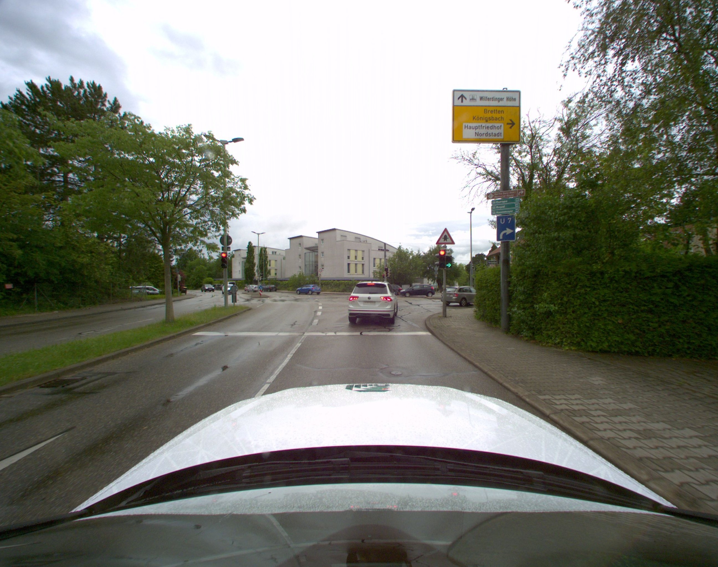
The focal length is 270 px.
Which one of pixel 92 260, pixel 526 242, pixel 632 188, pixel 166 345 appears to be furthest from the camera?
pixel 92 260

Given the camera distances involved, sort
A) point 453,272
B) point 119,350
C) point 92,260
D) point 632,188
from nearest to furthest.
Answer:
point 632,188, point 119,350, point 92,260, point 453,272

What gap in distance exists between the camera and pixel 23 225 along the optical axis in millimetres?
13303

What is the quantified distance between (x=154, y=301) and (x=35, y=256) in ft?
37.9

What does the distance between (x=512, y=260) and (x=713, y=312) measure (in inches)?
134

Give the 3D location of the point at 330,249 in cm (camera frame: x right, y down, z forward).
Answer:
(-707, -677, 5669)

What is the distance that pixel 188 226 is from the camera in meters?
9.01

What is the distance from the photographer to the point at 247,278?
7462cm

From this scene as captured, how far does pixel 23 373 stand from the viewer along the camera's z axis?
424 centimetres

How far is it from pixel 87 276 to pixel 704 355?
2736 cm

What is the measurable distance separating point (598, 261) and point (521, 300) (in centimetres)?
208

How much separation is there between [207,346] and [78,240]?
17000 millimetres

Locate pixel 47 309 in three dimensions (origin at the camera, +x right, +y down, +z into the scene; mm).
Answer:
(-17820, 1561, 15144)

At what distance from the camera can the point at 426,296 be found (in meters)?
28.7

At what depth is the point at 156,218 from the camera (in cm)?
810

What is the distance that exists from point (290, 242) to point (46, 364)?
6576 centimetres

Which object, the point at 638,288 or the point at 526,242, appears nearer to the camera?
the point at 638,288

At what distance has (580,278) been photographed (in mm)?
5557

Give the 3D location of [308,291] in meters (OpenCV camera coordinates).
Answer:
(-8.35, 1.51, 40.58)

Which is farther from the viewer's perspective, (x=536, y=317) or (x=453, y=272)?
(x=453, y=272)

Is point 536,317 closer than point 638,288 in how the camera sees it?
No

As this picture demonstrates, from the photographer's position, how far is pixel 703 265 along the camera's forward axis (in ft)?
15.7

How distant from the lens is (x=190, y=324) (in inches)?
354
